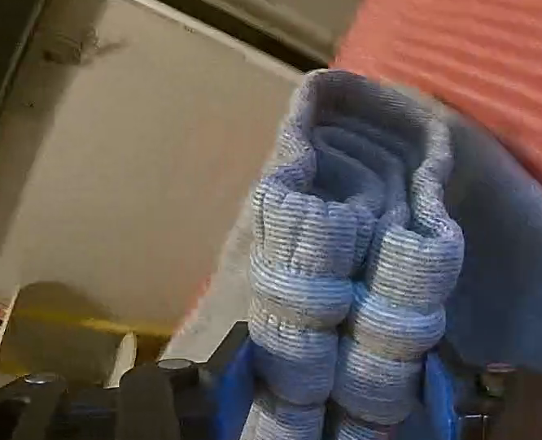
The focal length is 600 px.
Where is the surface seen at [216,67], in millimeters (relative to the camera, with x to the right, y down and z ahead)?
(-172, -462, 1829)

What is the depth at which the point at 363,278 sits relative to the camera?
126 millimetres

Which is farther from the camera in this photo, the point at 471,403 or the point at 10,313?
the point at 10,313

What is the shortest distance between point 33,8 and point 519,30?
160.6 centimetres

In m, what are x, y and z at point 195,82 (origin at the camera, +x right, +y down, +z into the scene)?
(-0.236, -0.420, 1.844)

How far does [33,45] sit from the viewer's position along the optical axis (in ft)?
5.694

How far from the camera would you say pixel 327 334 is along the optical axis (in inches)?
4.87

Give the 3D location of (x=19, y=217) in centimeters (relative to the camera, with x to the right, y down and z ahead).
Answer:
(-85.5, -0.5, 195.9)

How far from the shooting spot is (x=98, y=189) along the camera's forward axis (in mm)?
1955

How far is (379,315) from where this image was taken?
0.119 meters

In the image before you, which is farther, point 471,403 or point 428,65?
point 428,65

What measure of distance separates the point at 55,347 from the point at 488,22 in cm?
211.0

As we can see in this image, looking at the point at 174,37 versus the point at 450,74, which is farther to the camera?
the point at 174,37

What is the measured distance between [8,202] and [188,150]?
2.117 feet

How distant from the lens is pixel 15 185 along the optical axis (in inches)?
75.24

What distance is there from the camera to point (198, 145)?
75.92 inches

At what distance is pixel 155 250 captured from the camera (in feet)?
6.759

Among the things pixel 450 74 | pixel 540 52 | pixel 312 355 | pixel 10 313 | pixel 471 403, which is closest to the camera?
pixel 471 403

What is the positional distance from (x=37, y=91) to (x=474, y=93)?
172.6 centimetres

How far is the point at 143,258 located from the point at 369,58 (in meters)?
1.684

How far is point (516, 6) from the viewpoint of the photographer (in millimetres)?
325

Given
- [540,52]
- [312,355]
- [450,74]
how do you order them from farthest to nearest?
1. [450,74]
2. [540,52]
3. [312,355]

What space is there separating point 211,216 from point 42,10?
34.06 inches
